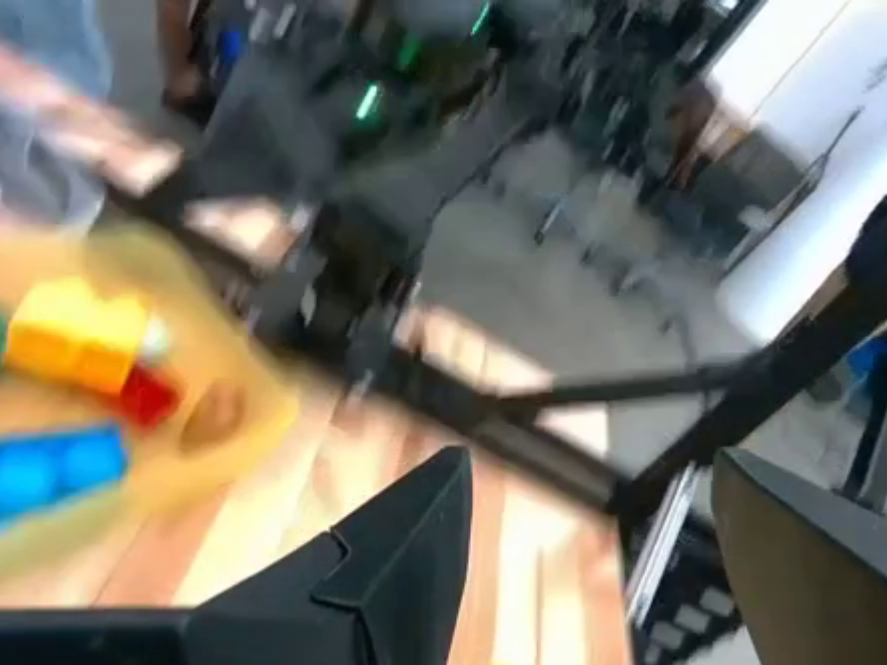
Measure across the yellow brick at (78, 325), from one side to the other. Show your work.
Real size ≈ 6.0 cm
Edges: (62, 380), (89, 288)
Size in pixels = √((89 - 62)² + (380 - 288)²) = 96 px
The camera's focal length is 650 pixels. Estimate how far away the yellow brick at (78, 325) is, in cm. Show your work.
Depth = focal length × real size / size in pixels = 650 × 6.0 / 96 = 40.6 cm
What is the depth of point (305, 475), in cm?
49.3
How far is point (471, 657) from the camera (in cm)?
47.2
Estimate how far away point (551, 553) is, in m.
0.602
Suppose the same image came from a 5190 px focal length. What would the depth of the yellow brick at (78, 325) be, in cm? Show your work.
Depth = focal length × real size / size in pixels = 5190 × 6.0 / 96 = 324.4 cm
